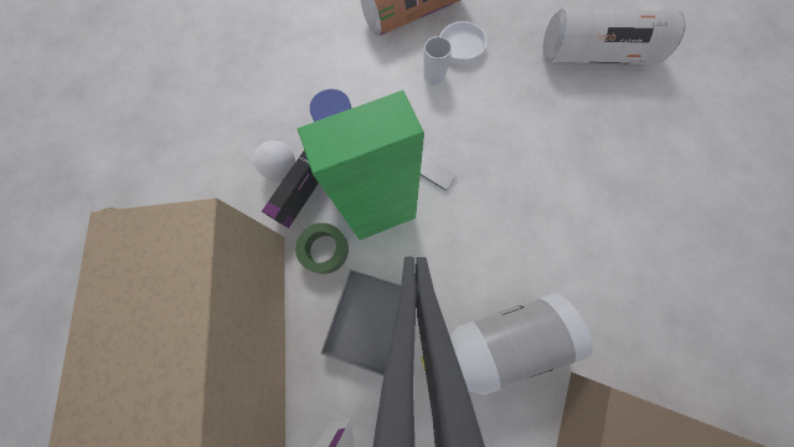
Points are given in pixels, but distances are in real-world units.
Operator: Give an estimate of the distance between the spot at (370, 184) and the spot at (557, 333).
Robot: roughly 19.0 centimeters
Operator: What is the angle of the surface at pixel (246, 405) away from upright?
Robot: roughly 0°
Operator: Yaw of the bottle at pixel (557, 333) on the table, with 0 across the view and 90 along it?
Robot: roughly 18°
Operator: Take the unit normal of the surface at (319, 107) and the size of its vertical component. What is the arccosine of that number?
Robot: roughly 0°
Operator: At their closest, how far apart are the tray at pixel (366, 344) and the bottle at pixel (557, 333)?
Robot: roughly 2.3 centimeters
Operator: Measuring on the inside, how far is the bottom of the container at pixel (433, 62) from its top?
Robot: roughly 3.9 centimeters
